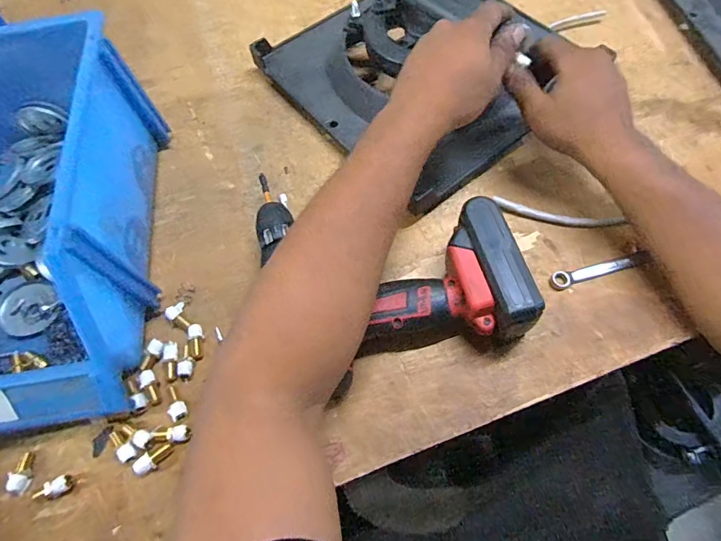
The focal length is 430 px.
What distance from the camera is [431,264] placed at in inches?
15.86

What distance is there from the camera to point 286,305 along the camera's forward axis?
0.852 feet

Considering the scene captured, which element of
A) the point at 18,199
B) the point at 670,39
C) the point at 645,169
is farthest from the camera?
the point at 670,39

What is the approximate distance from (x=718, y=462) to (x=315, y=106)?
2.713 ft

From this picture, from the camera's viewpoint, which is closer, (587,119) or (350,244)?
(350,244)

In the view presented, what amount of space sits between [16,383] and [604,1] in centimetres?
75.2

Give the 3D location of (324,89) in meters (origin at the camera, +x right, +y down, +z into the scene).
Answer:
(-0.040, -0.208, 0.497)

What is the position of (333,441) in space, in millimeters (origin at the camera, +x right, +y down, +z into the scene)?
(-21, 134, 340)

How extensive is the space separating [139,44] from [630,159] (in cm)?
59.1

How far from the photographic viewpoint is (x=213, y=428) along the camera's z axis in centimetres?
24.9

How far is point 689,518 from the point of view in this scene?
923mm

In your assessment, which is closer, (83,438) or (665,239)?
(665,239)

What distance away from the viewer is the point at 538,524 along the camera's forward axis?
1.690 ft

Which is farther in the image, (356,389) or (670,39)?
(670,39)

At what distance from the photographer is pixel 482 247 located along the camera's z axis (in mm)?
323

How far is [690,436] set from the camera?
0.700 meters

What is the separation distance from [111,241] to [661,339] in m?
0.457

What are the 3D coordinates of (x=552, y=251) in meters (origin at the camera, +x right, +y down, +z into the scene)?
(0.182, -0.018, 0.396)

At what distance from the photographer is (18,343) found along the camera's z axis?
0.391 meters

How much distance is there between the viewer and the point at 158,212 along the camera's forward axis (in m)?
0.455

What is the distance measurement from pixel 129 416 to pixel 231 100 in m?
0.362

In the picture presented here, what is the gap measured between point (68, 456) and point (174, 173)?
11.16 inches

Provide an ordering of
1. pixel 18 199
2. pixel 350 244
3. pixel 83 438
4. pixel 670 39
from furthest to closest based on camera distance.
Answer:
pixel 670 39 → pixel 18 199 → pixel 83 438 → pixel 350 244
